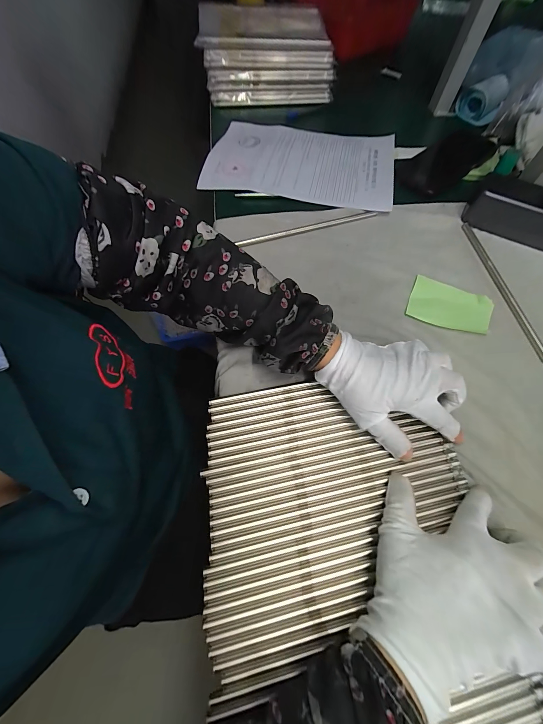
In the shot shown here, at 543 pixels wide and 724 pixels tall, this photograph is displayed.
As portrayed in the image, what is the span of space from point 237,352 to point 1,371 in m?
0.199

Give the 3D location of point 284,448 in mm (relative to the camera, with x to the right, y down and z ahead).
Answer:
(12, 79, 261)

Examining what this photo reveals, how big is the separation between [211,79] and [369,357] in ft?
2.098

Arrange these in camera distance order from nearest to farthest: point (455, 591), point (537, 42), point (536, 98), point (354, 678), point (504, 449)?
1. point (354, 678)
2. point (455, 591)
3. point (504, 449)
4. point (536, 98)
5. point (537, 42)

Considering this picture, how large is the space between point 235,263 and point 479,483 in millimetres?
290

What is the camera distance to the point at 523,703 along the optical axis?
194 millimetres

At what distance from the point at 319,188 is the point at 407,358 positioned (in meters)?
0.307

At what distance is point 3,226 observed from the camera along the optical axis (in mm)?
150

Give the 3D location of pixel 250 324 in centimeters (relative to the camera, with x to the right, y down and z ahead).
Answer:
(-1.8, -3.3, 25.1)

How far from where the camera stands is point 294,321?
24.3cm

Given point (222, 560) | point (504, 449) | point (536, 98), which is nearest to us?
point (222, 560)

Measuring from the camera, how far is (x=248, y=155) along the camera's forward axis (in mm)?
473

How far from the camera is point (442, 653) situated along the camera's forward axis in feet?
0.552

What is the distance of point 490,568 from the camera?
192 millimetres

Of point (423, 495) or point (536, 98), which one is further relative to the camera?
point (536, 98)

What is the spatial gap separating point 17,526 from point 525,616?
0.297m

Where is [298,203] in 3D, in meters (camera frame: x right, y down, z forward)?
(0.041, -0.235, 0.420)

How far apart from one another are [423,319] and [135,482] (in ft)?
1.119

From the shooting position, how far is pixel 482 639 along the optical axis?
0.177 metres

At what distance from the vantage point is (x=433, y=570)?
0.191m

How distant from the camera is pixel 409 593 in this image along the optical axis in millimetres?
184

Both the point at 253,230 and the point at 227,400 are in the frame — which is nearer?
the point at 227,400

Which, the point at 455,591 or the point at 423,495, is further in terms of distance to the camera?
the point at 423,495
